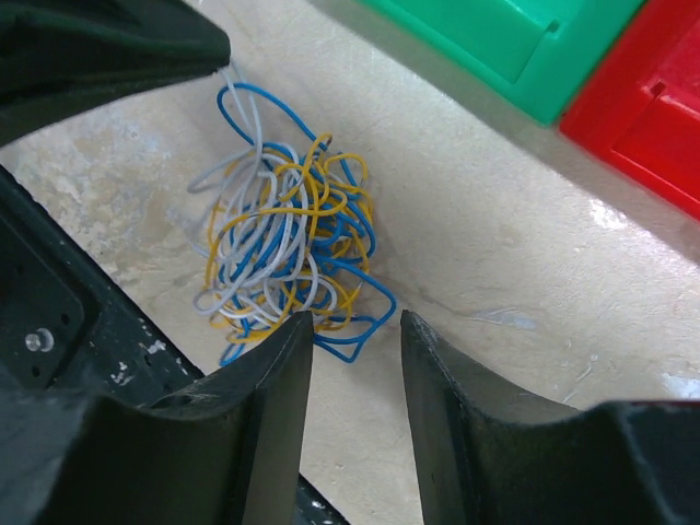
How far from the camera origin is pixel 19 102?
94mm

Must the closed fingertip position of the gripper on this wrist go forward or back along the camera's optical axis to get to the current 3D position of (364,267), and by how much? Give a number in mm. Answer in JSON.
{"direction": "forward", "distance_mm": 30}

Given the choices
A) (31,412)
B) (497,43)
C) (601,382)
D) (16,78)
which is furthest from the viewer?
(601,382)

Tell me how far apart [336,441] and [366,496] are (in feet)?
0.09

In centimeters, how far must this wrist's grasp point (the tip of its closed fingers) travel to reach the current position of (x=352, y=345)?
4.0

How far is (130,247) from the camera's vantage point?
0.723ft

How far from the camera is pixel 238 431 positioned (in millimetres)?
61

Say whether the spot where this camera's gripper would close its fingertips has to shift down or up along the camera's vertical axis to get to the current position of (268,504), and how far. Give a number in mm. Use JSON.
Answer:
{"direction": "down", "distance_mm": 26}

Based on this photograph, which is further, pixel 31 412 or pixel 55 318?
pixel 55 318

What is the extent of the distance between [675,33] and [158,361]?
0.769 feet

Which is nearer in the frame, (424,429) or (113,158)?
(424,429)

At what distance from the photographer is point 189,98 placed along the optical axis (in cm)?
20.0

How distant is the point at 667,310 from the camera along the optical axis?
14.7 cm

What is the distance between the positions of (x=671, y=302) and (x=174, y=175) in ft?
0.70

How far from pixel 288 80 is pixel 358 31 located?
35 mm

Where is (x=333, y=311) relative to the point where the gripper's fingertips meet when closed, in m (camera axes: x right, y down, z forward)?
(-0.009, 0.000, 0.032)

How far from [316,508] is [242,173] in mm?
158

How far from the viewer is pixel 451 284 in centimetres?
17.0

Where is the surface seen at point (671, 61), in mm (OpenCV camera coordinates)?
(74, -49, 101)

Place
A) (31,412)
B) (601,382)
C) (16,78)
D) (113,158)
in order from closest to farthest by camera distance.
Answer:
1. (31,412)
2. (16,78)
3. (601,382)
4. (113,158)

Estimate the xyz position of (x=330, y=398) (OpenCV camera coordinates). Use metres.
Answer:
(-0.012, 0.058, 0.192)

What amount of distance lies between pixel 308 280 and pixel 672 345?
0.442 feet

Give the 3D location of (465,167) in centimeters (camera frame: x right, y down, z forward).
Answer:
(4.1, -3.9, 16.4)

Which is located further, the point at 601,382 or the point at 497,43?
the point at 601,382

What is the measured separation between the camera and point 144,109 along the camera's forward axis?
209 millimetres

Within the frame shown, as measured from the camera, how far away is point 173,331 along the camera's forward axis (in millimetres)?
217

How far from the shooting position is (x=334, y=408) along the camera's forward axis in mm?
192
